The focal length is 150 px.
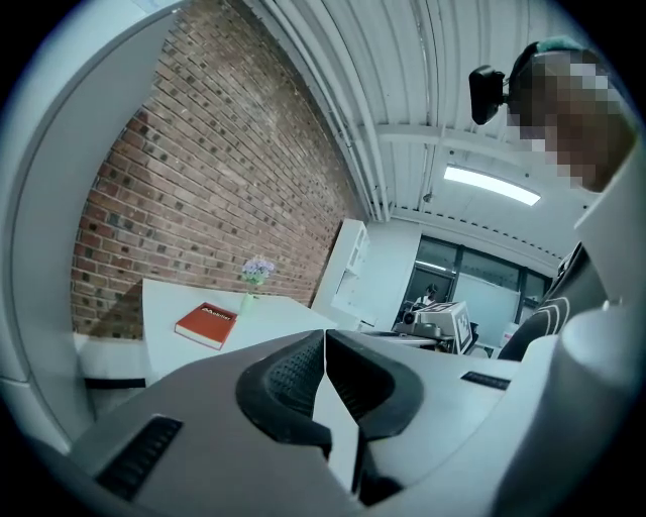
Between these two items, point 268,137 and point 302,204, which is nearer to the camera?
point 268,137

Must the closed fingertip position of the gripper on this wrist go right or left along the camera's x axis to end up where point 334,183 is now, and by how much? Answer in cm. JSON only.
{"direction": "right", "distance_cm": 14.9}

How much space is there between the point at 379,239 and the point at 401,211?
2.660ft

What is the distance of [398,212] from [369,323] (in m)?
2.354

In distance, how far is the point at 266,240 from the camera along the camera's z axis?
47.09 inches

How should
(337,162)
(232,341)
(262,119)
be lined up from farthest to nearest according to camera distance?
(337,162) > (262,119) > (232,341)

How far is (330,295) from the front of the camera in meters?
1.963

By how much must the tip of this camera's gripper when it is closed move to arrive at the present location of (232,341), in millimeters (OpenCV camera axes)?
(-354, 281, 386)

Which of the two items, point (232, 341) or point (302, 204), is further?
point (302, 204)

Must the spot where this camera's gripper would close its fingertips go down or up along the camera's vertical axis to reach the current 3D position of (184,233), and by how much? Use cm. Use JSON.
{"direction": "up", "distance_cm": 17.5}

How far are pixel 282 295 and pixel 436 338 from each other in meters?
1.542

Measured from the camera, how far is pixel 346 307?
2.174m

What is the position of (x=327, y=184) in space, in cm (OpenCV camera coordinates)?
(6.5, -83.1, 166.7)

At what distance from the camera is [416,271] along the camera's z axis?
2.915m

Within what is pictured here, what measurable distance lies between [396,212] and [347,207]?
143.4cm

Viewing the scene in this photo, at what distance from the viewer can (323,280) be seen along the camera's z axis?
204.5 centimetres

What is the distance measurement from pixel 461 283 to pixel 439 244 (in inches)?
37.33

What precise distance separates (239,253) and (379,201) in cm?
240.1

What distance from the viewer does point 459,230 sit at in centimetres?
242.0

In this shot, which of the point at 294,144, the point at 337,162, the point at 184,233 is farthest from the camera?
the point at 337,162

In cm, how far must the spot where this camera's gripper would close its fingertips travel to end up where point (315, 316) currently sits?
128.2

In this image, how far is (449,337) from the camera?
0.138m

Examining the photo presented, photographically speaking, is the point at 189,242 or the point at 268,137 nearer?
the point at 189,242

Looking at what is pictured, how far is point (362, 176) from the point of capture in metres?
2.061

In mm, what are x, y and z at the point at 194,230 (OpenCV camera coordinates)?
(-724, -143, 710)

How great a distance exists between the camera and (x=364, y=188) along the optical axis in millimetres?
2270

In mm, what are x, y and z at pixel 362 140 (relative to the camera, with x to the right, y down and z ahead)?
(451, -1270, 1416)
